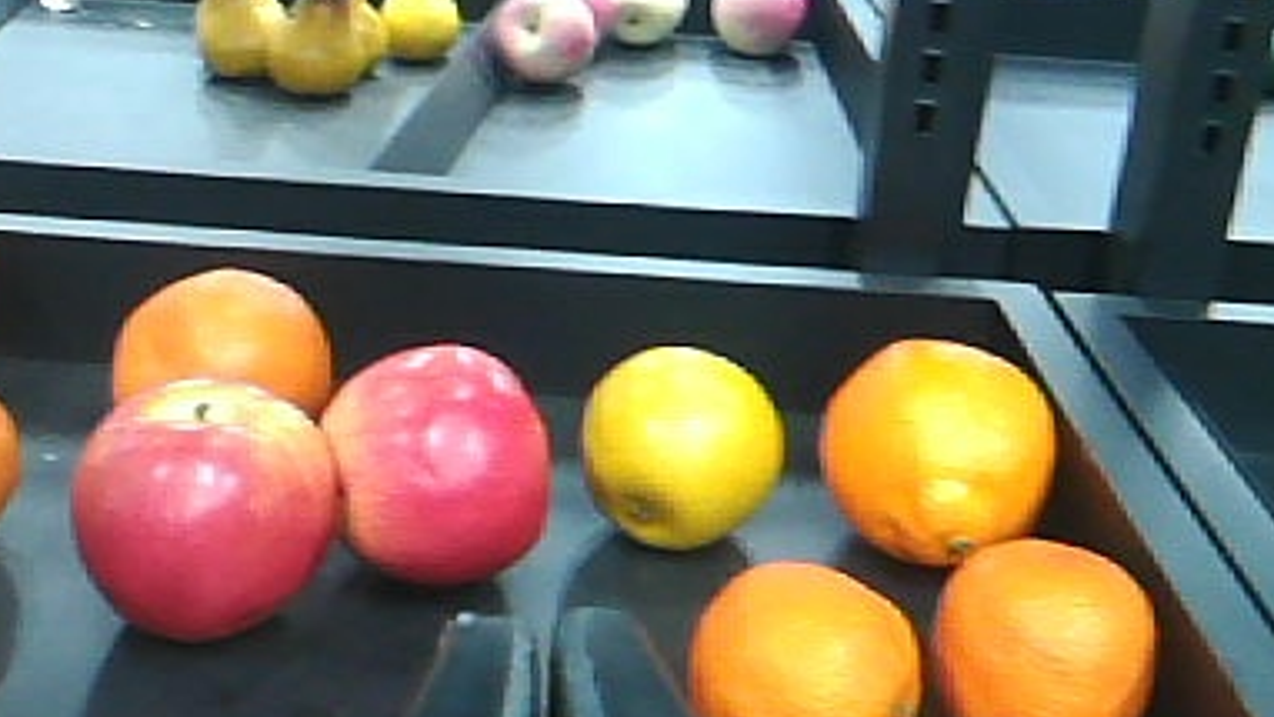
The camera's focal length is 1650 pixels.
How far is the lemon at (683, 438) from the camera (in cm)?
68.5
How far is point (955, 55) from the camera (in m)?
0.796
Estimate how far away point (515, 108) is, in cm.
134.2
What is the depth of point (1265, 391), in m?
0.815
